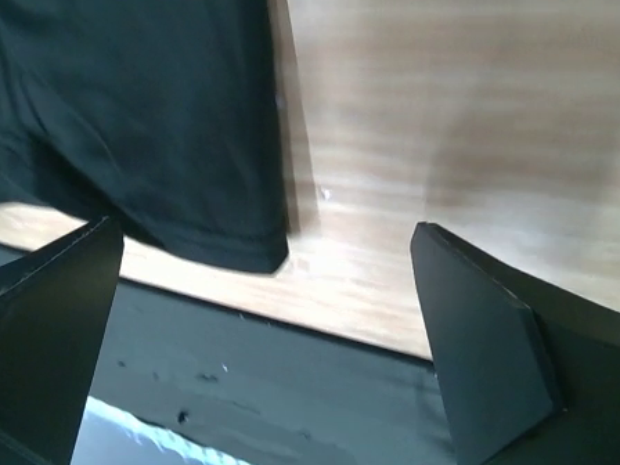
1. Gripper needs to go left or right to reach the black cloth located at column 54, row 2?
left
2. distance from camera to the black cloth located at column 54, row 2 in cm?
17.1 cm
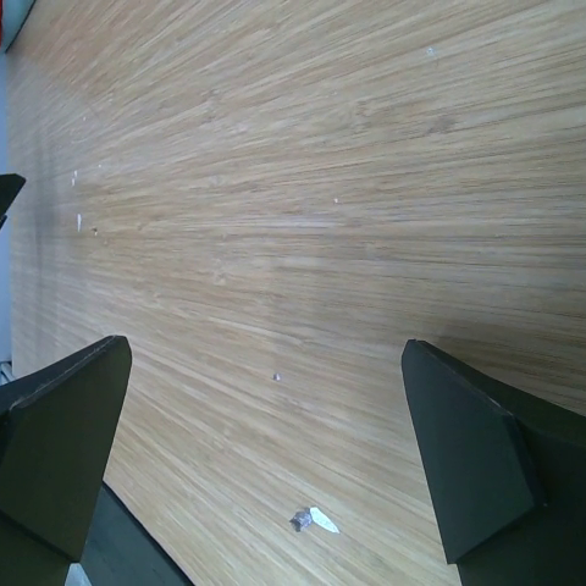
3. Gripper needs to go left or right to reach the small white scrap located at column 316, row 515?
right
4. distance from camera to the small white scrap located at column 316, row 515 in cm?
19.7 cm
